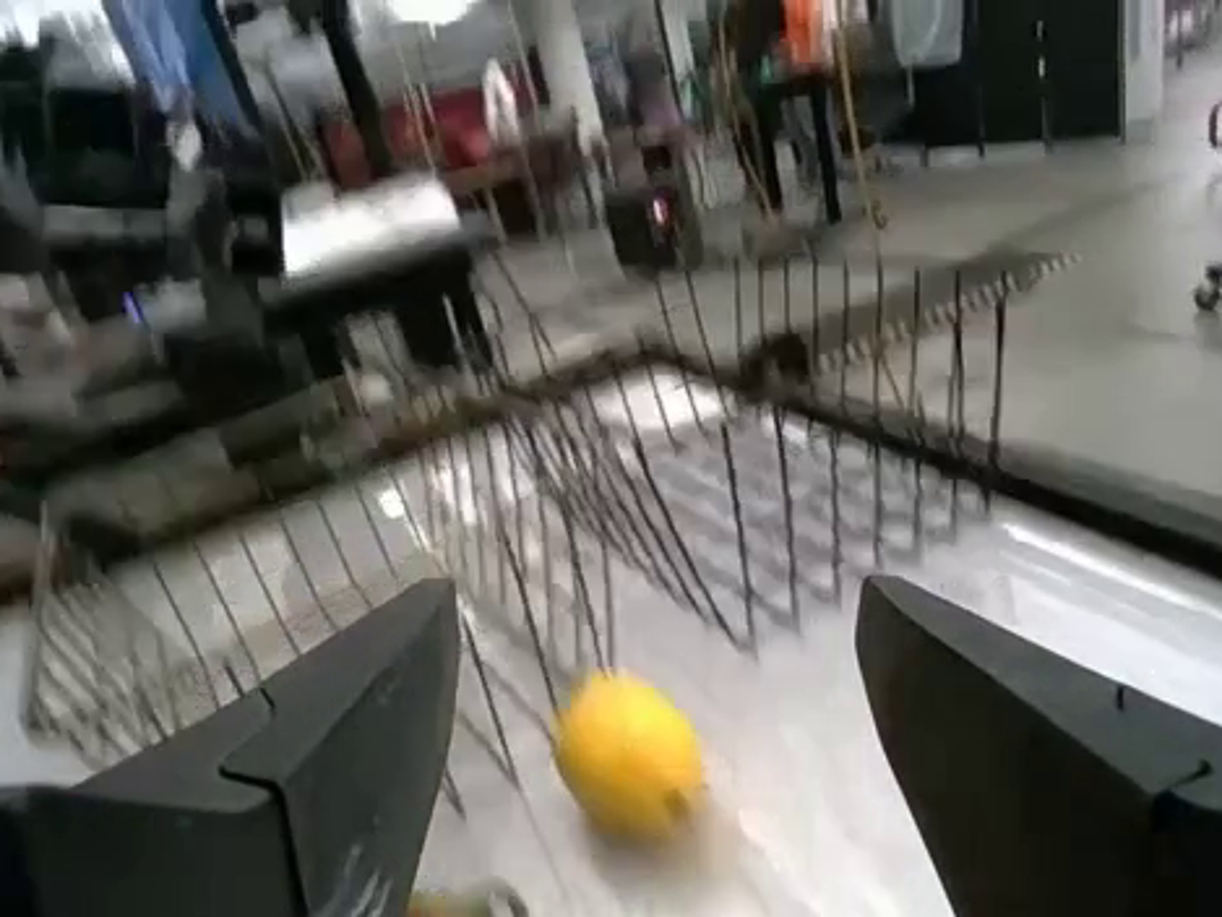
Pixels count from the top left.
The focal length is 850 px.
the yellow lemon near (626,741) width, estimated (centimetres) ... 6.0
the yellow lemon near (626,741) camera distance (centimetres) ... 30.5
